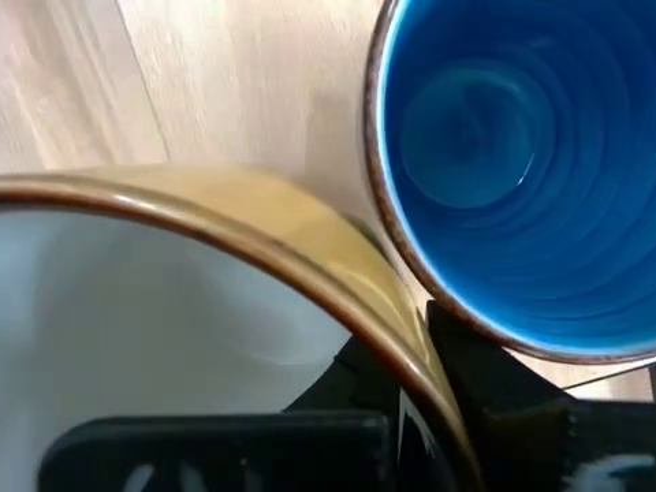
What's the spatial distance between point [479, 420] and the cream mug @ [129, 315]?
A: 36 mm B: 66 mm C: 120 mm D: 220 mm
C
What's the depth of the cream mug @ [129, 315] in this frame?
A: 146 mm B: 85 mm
A
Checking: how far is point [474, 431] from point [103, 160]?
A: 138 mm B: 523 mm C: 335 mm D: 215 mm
D
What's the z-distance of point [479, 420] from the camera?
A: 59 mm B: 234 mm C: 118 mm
A
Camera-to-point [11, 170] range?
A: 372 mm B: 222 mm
B
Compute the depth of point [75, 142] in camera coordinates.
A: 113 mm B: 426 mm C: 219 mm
C
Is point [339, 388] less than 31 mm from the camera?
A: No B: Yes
A
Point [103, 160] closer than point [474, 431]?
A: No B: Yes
A
